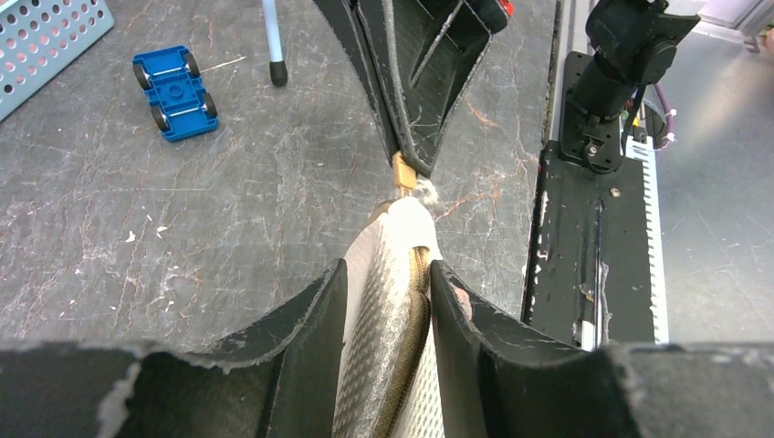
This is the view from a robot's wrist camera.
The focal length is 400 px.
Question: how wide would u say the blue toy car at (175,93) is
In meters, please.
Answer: 0.056 meters

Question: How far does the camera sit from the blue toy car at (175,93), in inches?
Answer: 15.8 inches

